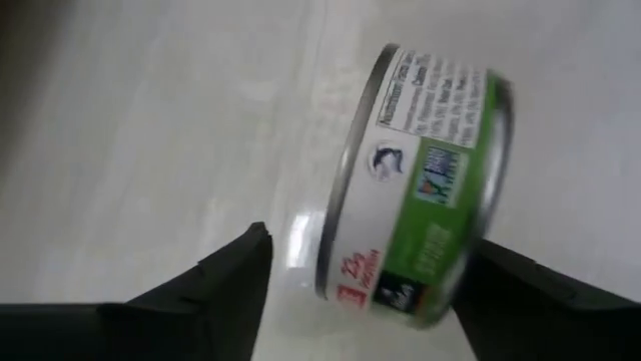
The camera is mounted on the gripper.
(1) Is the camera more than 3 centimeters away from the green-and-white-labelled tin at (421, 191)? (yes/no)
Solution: Yes
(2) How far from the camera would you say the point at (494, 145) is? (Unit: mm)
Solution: 69
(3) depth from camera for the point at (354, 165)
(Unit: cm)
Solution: 7
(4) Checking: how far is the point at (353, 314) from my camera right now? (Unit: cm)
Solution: 15
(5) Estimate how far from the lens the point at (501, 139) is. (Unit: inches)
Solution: 3
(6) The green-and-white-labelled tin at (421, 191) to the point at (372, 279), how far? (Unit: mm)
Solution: 24
